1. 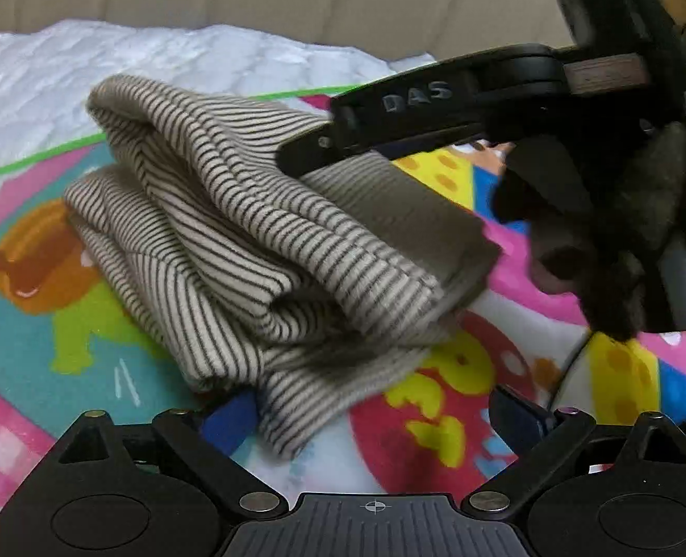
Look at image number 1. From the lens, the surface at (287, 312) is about 13.2 centimeters away.
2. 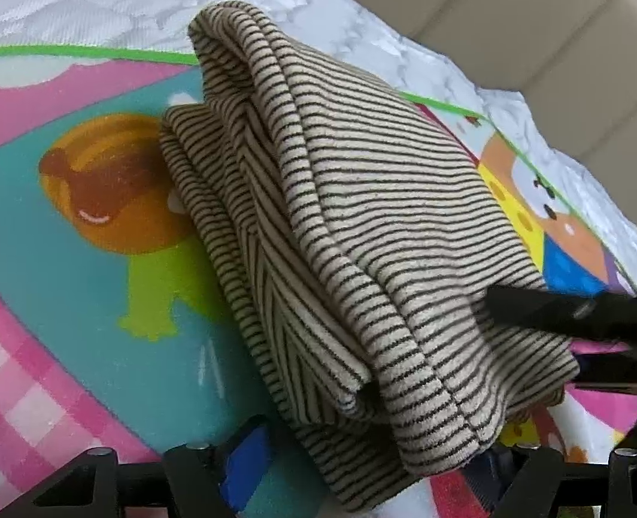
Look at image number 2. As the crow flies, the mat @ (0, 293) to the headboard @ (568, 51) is 70.9 centimeters.
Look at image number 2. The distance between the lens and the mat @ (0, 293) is 11.9 centimeters.
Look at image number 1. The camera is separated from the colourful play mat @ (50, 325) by 14.0 centimeters.
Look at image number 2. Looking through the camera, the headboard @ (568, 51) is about 54.2 centimeters away.
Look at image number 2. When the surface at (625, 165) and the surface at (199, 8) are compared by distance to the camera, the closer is the surface at (199, 8).
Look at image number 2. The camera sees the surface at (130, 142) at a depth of 18.7 centimeters.
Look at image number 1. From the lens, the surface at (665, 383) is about 23.7 centimeters away.
